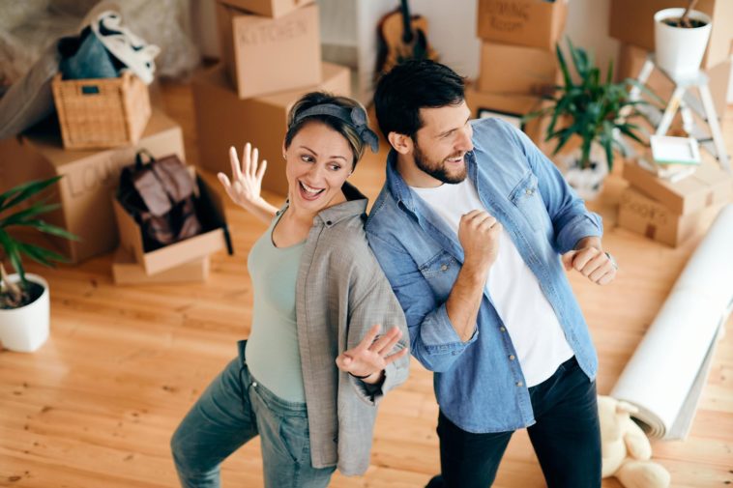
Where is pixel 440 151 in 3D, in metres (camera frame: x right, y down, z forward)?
(0.14, -0.18, 1.69)

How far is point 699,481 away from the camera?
259 cm

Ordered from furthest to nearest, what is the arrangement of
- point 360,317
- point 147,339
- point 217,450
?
point 147,339 → point 217,450 → point 360,317

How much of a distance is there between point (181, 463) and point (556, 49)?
268 centimetres

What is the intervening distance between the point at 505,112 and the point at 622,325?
135 cm

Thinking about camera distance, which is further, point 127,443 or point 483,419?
point 127,443

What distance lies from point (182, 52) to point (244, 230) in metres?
1.66

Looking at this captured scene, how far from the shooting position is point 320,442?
181 centimetres

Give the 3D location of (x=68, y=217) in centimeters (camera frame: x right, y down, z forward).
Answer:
(-120, -11, 355)

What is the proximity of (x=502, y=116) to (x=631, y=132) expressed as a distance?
2.16ft

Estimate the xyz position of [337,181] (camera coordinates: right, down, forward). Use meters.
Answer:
(-0.06, -0.12, 1.71)

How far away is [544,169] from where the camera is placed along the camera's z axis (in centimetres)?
194

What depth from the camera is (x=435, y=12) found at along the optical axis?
4.81 metres

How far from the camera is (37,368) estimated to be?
3133 mm

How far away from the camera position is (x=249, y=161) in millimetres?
2098

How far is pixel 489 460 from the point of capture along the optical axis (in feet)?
6.45

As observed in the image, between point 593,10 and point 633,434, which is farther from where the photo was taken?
point 593,10

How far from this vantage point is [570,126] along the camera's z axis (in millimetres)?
3881

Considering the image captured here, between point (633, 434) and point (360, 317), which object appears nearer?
point (360, 317)

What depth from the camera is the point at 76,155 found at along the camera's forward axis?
3.53 meters

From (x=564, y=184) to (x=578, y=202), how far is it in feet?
0.18

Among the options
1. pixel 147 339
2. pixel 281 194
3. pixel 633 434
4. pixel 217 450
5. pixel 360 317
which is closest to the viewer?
pixel 360 317

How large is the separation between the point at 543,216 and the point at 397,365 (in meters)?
0.49
